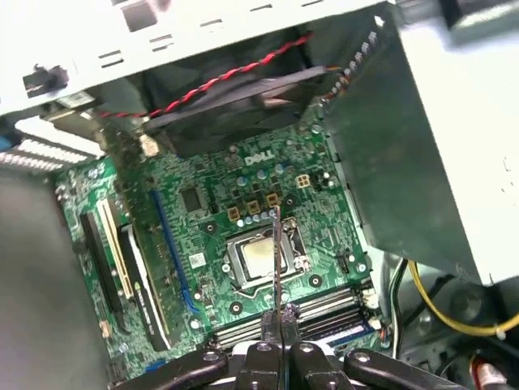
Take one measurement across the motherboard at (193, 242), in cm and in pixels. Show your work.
Physical size ≈ 24.8 cm
Edges: (79, 258), (353, 221)
Size in pixels = √((353 - 79)² + (258 - 221)²) = 276 px
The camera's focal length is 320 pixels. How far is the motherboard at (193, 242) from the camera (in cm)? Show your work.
Distance from the camera = focal length × physical size / size in pixels = 320 × 24.8 / 276 = 28.8 cm
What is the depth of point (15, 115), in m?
0.16
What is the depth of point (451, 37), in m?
0.15
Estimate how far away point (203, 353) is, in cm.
10.1
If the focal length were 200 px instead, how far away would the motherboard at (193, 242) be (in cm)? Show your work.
Distance from the camera = focal length × physical size / size in pixels = 200 × 24.8 / 276 = 18.0 cm
